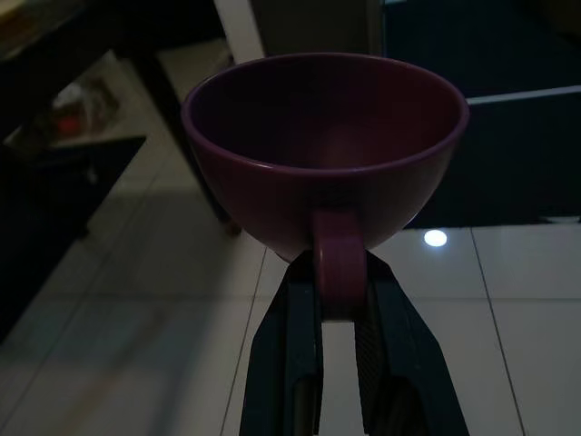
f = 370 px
Tell me: the spot at pixel (289, 185) or the cup at pixel (325, 149), which is nearer the camera?
The spot at pixel (289, 185)
camera to the spot at pixel (263, 356) distance pls
Report lengths in centimetres.
6.9 centimeters
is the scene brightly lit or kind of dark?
it's pretty dark, with only dim lighting.
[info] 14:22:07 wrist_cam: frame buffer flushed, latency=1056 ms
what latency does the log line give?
the log gives a latency of 1056 ms.
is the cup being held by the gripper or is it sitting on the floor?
it's being held by the gripper, off the floor.
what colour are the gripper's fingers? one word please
black
